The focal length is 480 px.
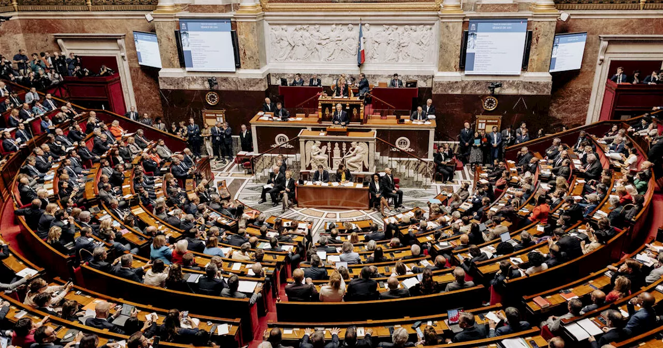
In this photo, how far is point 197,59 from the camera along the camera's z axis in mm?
18156

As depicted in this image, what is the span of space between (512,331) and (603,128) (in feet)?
38.9

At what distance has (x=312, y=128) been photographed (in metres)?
16.2

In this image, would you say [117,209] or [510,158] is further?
[510,158]

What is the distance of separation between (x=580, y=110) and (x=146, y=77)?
17192 millimetres

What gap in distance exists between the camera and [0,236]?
888cm

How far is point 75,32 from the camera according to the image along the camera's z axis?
19344 millimetres

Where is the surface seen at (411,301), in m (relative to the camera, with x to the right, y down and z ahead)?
(1.19, 1.90, 7.15)

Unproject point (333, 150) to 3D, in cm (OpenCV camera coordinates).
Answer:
(6, -73, 1505)

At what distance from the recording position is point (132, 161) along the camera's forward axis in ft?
47.5

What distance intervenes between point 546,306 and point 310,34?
14.1m

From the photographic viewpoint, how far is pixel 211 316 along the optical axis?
7332 millimetres

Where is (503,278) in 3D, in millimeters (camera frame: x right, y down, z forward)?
(2665, 1623, 7391)

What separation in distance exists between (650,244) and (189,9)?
54.3ft

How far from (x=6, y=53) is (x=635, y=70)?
77.1 ft

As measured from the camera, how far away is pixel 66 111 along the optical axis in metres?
15.5

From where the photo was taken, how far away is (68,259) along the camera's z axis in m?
8.02

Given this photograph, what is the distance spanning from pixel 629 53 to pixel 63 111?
63.5ft

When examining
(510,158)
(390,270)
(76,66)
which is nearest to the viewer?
(390,270)

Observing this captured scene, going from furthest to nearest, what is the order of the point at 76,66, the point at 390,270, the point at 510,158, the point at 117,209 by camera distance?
the point at 76,66
the point at 510,158
the point at 117,209
the point at 390,270

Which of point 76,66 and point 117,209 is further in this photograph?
point 76,66

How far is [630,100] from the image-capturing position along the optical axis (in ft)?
54.3

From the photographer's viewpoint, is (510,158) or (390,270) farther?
(510,158)
